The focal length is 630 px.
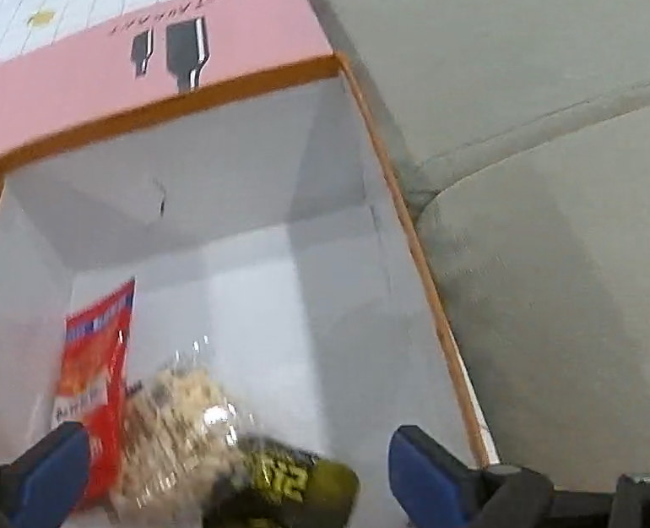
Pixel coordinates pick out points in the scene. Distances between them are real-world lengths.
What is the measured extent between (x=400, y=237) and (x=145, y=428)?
151mm

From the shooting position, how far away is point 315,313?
1.160 ft

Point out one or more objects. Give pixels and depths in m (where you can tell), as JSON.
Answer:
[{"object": "clear cereal packet", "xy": [174, 417]}, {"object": "orange box", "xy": [166, 109], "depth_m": 0.328}, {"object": "red packet", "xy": [97, 375], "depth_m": 0.321}, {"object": "dark green packet", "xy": [286, 509], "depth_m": 0.262}]

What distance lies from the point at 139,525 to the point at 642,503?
0.252 meters

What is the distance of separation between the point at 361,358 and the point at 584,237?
15.3cm

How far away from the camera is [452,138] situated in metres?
0.441

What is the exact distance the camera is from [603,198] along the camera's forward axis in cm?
37.1

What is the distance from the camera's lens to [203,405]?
0.290 metres

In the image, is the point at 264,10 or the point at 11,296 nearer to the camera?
the point at 11,296

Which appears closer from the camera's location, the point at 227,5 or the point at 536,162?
the point at 536,162

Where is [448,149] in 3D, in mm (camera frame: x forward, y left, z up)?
(436, -88, 80)

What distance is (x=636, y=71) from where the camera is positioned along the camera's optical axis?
17.51 inches

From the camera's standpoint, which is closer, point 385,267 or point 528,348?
point 528,348

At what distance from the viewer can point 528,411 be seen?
0.977 ft

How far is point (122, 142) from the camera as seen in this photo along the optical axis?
1.106 ft

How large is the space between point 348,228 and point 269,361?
0.099 meters

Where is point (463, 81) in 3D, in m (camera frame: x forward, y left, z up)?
(0.478, -0.111, 0.143)

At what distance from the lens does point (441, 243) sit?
1.258 feet
